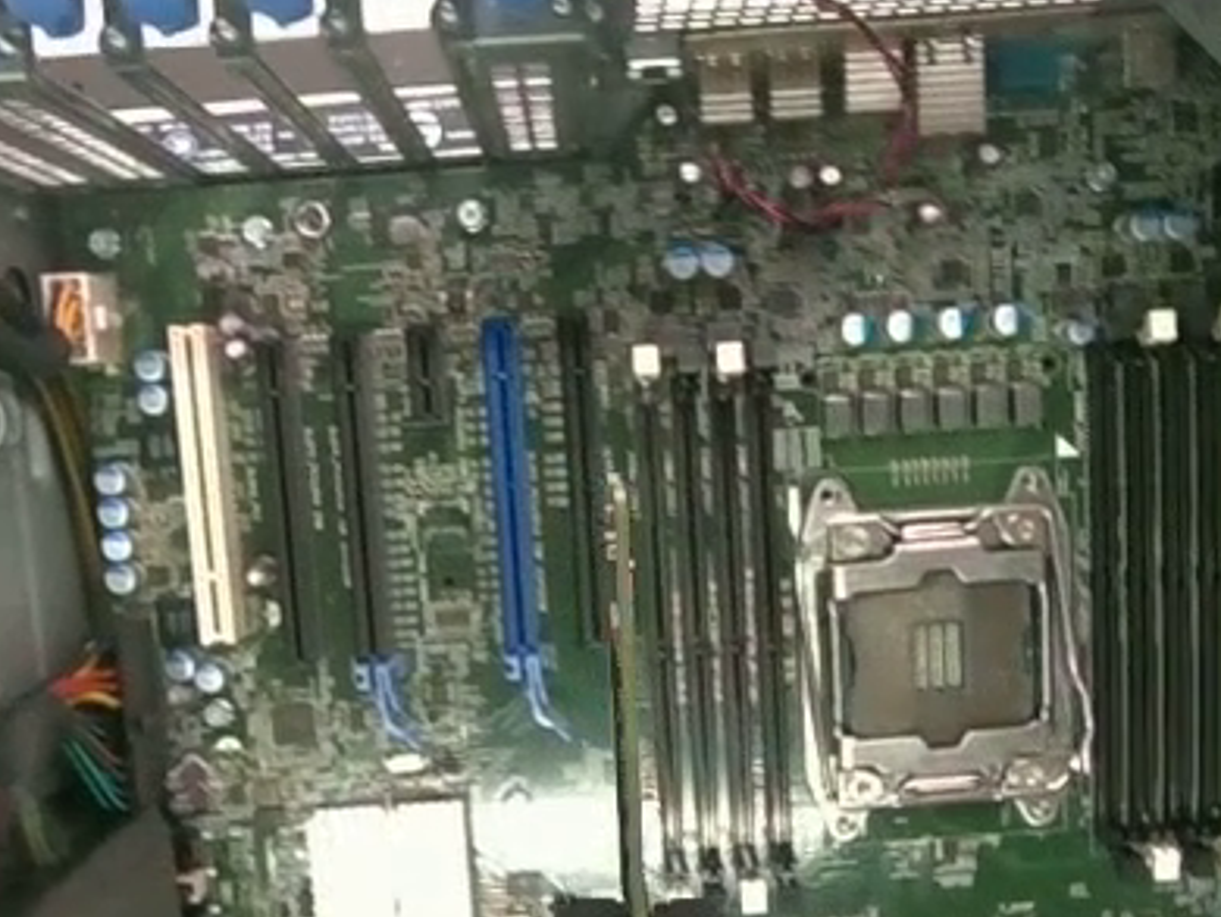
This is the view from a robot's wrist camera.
[request] How far back from the lens is the CPU socket located at [943, 690]?
1: 68.3 cm
2: 34.8 cm
[reply] 2: 34.8 cm
[request] Grasp planning: width of the CPU socket located at [943, 690]?
1: 7.6 cm
2: 15.0 cm
[reply] 1: 7.6 cm
[request] Compute the depth of the motherboard located at [915, 430] in camera coordinates.
1: 62.6 cm
2: 33.8 cm
[reply] 2: 33.8 cm
